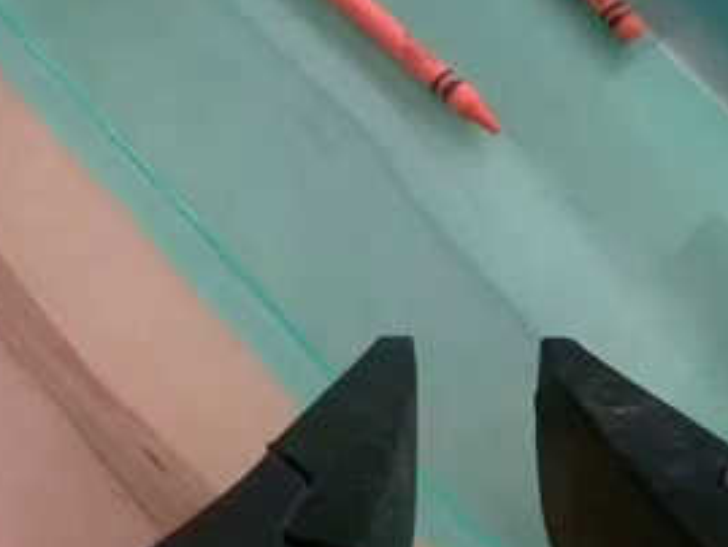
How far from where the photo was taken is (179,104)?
0.821ft

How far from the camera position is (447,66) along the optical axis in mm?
268

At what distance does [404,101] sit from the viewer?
0.263 metres

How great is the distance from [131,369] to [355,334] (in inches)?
2.29

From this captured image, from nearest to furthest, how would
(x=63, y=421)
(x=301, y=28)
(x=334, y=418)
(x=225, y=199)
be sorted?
(x=334, y=418) → (x=63, y=421) → (x=225, y=199) → (x=301, y=28)

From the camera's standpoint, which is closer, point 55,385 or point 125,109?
point 55,385

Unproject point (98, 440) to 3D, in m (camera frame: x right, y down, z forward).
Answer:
(-0.064, 0.040, 0.218)

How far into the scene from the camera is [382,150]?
25.6cm

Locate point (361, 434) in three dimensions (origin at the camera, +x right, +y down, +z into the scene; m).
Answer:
(0.000, 0.014, 0.078)

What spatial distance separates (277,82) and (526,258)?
0.089m

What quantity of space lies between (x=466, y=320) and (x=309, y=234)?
0.163 feet

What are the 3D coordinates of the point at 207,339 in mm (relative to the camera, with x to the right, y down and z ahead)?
(-40, 17, 231)

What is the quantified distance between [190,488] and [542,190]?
13.0 centimetres

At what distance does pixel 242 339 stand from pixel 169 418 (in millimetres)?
27

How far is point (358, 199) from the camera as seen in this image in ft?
0.822

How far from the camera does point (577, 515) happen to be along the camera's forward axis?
8.8 cm

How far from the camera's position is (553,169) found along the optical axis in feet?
0.866

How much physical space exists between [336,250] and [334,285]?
0.40 inches

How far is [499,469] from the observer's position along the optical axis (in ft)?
0.761

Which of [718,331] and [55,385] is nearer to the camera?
[55,385]

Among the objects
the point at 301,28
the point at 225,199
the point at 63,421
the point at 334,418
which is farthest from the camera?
the point at 301,28

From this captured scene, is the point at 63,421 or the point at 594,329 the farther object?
the point at 594,329

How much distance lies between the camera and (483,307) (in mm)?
246
